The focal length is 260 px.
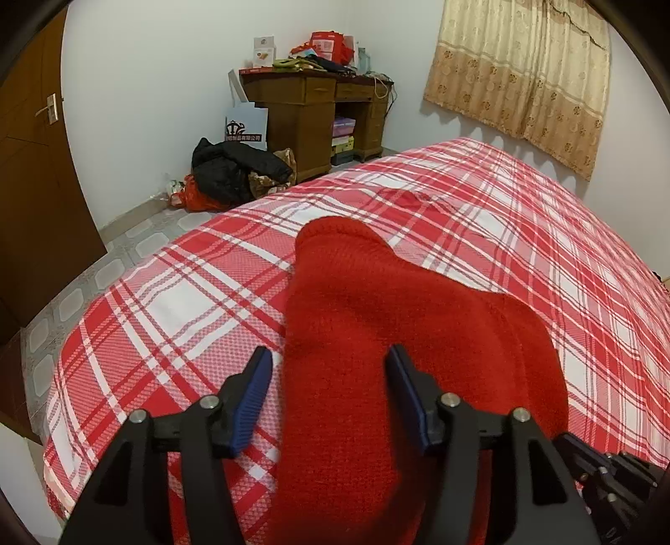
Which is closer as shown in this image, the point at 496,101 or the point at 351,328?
the point at 351,328

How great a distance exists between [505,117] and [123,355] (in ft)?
7.520

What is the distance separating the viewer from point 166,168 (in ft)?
4.112

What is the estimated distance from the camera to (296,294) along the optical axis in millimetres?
133

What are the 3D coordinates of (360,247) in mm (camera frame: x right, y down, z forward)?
(20, -23, 153)

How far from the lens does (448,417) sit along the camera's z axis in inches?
2.62

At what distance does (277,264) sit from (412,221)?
160mm

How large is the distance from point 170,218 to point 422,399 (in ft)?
5.304

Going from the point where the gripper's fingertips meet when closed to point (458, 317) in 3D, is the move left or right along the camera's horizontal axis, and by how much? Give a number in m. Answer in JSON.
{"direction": "right", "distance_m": 0.066}

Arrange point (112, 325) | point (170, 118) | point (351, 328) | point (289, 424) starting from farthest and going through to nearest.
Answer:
point (170, 118)
point (112, 325)
point (351, 328)
point (289, 424)

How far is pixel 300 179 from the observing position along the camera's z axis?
60.76 inches

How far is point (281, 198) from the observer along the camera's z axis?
0.301 metres

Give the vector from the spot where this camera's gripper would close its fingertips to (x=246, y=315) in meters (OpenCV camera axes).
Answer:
(-0.053, -0.015, 0.031)

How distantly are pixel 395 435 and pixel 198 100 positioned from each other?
1.818 metres

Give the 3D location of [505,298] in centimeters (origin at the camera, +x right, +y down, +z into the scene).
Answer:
(13.0, 0.9, 15.6)

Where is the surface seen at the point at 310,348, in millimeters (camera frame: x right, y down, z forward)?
(-7, 27, 108)

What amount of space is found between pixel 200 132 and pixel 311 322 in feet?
5.771

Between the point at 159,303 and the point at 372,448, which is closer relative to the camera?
the point at 372,448

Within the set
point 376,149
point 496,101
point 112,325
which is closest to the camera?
point 112,325

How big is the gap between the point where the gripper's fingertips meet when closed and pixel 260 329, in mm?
50

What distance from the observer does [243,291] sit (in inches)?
6.96

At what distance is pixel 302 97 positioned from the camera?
1160 mm

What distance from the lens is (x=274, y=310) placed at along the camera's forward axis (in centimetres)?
16.7

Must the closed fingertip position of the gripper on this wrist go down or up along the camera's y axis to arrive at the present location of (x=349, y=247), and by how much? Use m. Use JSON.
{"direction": "up", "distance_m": 0.057}

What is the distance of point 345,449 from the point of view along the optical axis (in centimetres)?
7.8

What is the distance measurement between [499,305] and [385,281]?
93mm

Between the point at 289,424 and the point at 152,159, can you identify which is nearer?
the point at 289,424
